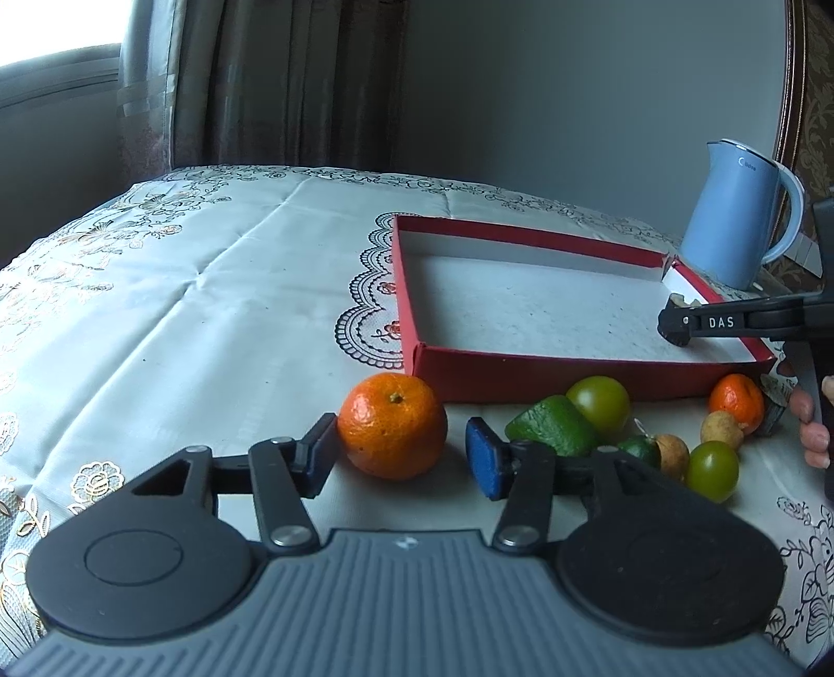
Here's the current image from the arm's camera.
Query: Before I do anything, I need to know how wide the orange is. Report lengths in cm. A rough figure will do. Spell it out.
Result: Four centimetres
